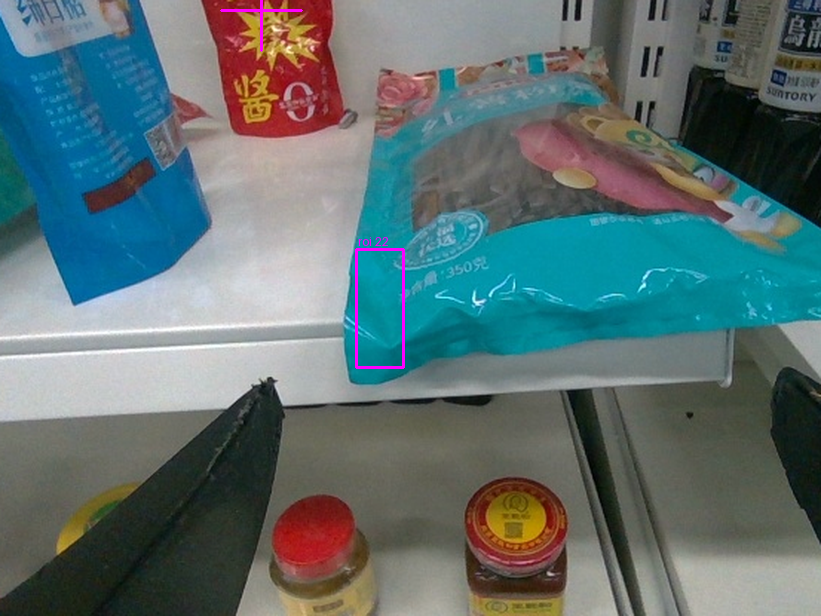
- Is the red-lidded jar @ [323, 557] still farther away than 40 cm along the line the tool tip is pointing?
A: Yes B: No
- B
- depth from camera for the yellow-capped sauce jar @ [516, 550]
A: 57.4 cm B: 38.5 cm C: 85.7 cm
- B
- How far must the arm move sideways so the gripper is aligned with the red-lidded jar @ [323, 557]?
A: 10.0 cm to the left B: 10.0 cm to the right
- A
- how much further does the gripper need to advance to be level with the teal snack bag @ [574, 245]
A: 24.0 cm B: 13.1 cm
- B
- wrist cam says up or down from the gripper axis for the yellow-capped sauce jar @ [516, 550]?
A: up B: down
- B
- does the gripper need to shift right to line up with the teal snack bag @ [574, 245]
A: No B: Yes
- B
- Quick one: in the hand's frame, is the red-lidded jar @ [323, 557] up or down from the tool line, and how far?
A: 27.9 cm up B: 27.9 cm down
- B
